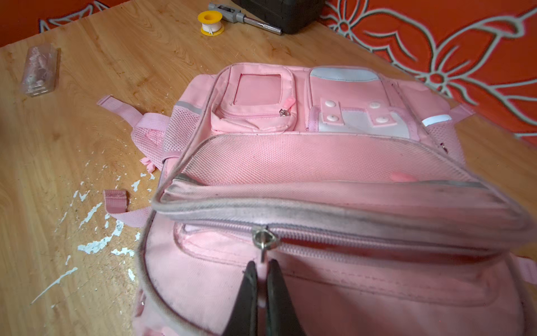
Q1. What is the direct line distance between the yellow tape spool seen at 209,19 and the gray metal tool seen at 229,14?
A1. 0.05 m

